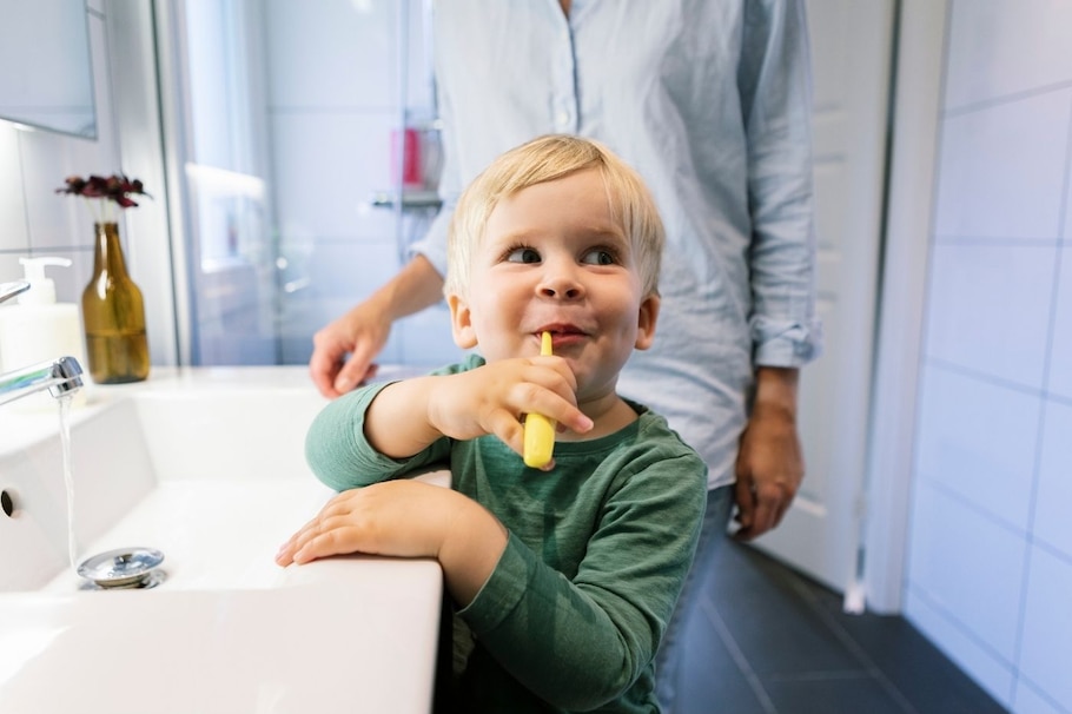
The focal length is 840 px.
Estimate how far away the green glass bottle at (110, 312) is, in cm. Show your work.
Edge pixels: (103, 222), (121, 383)
Real span ≈ 19.4 cm
Apparent span = sqrt((121 - 103)^2 + (383 - 222)^2) = 162 px
Depth = focal length * real span / apparent span = 840 * 19.4 / 162 = 100.6 cm
